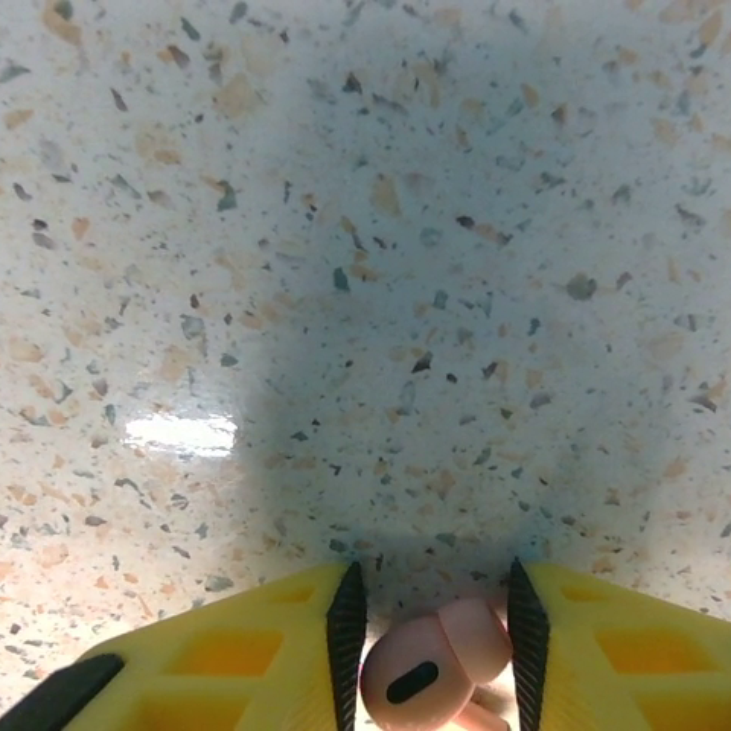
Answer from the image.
In its own frame, the gripper should go toward the pink earbud at (x=428, y=678) by 0.001m to the left and 0.006m down.
From the viewpoint of this photo, the pink earbud at (x=428, y=678) is 0.086m away.
